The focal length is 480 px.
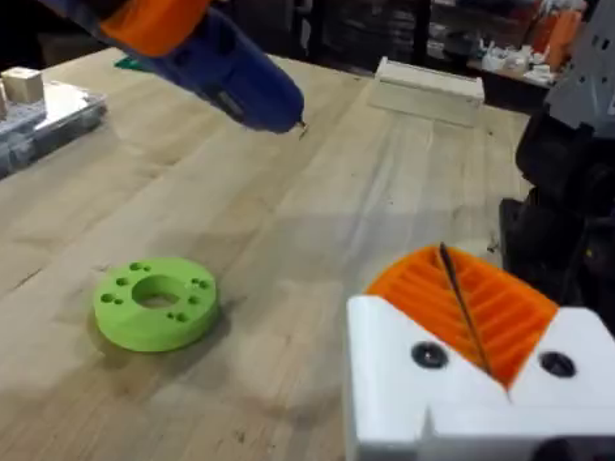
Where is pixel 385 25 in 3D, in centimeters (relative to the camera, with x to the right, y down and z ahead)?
(29.5, -76.8, 178.0)

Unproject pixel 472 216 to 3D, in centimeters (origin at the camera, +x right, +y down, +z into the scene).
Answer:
(19.6, -1.7, 55.9)

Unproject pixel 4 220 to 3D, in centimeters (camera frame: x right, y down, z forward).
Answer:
(-27.5, -0.9, 44.4)

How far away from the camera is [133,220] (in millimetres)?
468

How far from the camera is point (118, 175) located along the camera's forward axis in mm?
534

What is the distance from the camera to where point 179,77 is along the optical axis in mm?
255

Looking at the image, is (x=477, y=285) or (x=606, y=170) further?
(x=606, y=170)

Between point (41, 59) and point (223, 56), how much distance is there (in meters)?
2.300

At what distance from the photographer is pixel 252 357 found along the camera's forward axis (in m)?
0.348

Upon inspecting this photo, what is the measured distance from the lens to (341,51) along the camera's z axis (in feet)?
5.978

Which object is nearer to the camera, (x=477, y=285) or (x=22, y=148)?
(x=477, y=285)

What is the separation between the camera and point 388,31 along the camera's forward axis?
1.760 metres

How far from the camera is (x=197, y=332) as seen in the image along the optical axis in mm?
351

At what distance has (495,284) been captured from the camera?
0.456 ft

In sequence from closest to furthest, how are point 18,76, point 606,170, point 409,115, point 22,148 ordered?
point 606,170, point 22,148, point 18,76, point 409,115

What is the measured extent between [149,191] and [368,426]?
465 mm

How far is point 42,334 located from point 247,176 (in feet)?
0.944

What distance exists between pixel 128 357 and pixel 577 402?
0.303 m

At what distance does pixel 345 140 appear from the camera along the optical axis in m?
0.692

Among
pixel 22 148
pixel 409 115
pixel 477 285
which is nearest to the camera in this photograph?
pixel 477 285

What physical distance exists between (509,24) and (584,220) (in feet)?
5.552

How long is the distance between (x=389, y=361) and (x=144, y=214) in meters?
0.414
